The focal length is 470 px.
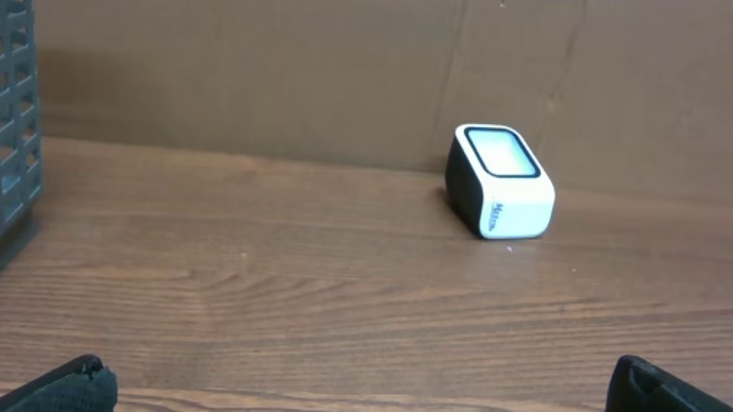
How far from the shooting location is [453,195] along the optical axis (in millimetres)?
567

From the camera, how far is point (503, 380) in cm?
33.3

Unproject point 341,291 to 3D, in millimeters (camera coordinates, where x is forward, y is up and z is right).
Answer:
(394, -72, -21)

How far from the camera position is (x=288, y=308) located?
0.365 m

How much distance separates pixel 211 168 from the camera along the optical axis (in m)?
0.566

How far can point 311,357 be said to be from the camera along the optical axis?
1.066ft

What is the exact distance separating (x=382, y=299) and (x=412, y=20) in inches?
13.59

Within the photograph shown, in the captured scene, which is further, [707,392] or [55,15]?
[55,15]

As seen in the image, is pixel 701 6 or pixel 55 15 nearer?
pixel 55 15

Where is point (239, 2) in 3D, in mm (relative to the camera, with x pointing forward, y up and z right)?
(540, 235, -147)

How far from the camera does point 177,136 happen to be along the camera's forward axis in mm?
609

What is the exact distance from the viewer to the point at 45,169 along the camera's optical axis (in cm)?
50.1

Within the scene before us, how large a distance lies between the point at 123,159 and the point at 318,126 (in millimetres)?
241

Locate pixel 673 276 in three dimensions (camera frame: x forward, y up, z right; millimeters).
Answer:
(500, -75, 323)

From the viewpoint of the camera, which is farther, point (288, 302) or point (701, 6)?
point (701, 6)

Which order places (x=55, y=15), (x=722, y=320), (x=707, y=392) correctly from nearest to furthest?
(x=707, y=392) < (x=722, y=320) < (x=55, y=15)

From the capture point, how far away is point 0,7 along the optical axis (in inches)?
11.51

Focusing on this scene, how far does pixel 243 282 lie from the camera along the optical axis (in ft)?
1.258

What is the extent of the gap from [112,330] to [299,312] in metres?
0.133

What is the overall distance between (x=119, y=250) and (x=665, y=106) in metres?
0.678

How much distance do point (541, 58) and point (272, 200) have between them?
1.229 ft

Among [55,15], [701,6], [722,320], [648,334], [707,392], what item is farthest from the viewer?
[701,6]

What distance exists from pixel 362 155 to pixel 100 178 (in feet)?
1.043
